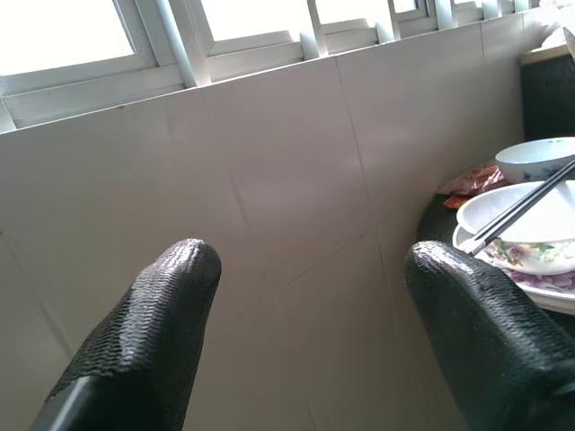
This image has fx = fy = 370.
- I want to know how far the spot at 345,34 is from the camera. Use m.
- Depth: 0.590 m.
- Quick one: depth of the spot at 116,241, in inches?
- Somewhere near 12.6 in.
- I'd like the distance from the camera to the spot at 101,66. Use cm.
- Around 38.2 cm.
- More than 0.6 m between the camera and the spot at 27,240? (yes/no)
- No
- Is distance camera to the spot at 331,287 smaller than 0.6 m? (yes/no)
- Yes
